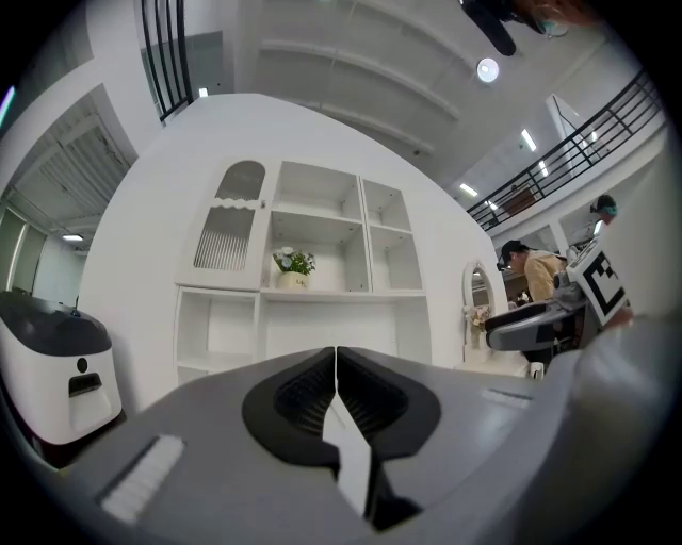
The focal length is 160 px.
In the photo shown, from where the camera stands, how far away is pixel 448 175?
4.407 meters

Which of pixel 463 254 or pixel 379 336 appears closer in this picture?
pixel 379 336

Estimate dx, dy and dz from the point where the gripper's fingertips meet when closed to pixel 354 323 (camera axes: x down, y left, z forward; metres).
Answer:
(0.219, -0.074, 0.684)

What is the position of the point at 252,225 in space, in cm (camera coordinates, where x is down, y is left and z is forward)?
(-15.7, 30.2, 51.5)

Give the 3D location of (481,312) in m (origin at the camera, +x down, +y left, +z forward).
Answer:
(0.303, -1.010, 0.898)

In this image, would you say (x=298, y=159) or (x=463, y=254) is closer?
(x=298, y=159)

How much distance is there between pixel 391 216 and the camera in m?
0.943

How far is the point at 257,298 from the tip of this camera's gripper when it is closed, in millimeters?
444

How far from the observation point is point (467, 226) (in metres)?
1.538

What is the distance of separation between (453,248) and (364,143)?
1332mm

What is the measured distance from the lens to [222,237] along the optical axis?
0.475 m

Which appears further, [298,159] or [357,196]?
[298,159]

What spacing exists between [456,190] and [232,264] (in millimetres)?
6845

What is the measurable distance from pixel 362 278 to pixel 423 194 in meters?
1.280

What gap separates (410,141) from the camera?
376.0 centimetres

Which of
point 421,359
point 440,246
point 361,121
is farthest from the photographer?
point 361,121

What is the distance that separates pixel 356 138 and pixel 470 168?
5219mm

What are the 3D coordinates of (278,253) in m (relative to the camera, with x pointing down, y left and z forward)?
(-0.059, 0.218, 0.568)

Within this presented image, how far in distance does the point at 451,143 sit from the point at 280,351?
20.455 ft

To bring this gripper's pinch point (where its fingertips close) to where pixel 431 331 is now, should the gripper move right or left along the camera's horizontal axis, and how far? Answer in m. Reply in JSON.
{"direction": "right", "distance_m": 0.402}

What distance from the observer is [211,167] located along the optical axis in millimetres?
764

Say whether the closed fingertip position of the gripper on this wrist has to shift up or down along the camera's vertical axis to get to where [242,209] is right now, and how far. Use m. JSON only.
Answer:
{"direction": "up", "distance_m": 0.278}

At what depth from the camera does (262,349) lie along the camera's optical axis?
0.518m

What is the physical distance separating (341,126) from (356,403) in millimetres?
2051

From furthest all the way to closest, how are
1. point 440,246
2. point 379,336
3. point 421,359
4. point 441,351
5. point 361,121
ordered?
point 361,121
point 440,246
point 441,351
point 379,336
point 421,359

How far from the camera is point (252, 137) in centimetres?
93.5

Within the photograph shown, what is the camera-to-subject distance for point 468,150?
3.469 m
